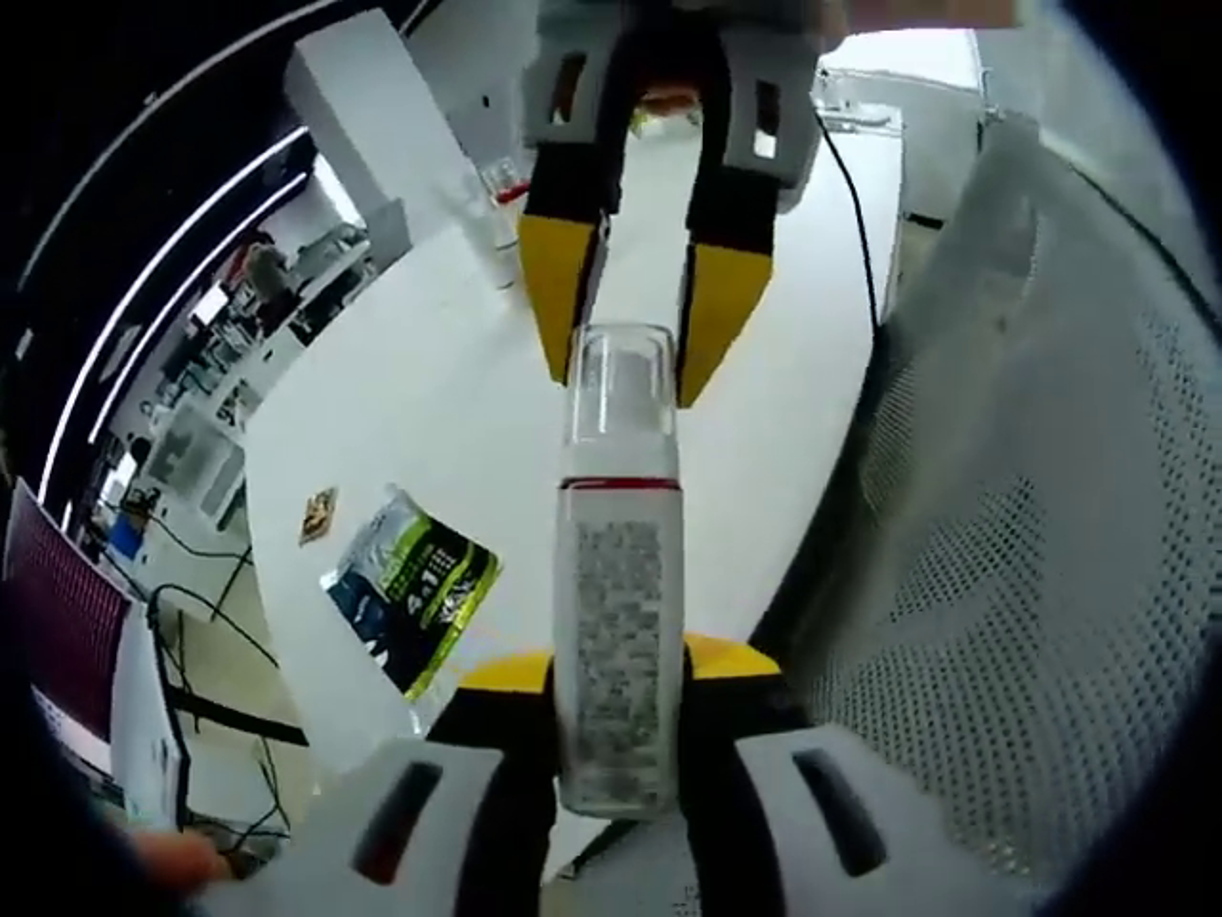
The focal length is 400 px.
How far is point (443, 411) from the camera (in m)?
0.361
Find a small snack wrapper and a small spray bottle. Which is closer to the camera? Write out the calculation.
Small snack wrapper: at (409, 583), depth ≈ 25.0 cm
Small spray bottle: at (621, 497), depth ≈ 8.3 cm
Comparison: 8.3 < 25.0
Closer to the camera: small spray bottle
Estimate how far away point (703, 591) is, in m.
0.195
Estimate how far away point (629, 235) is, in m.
0.472
